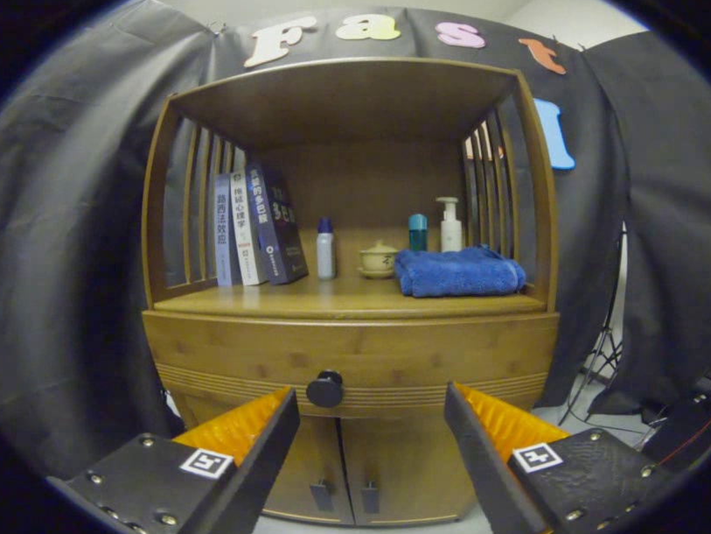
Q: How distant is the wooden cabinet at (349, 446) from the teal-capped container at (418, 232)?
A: ~44.7 cm.
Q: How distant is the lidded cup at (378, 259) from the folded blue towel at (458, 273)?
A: ~21.5 cm.
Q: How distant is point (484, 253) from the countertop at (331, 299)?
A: ~26.8 cm.
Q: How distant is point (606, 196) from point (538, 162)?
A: ~73.0 cm.
